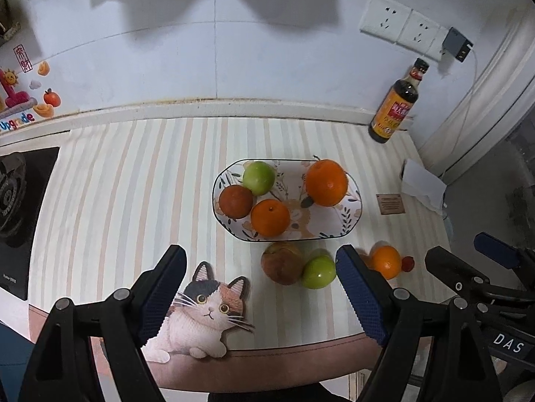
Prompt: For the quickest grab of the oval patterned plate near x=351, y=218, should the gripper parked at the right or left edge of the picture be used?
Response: Right.

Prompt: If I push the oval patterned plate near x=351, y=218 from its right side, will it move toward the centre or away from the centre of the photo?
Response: Toward the centre.

